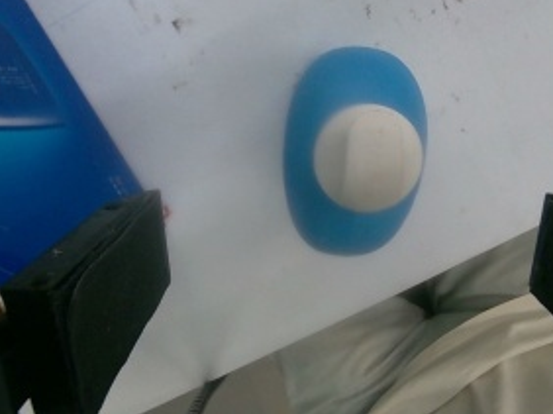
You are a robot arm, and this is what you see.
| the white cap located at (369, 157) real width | 32 millimetres. |
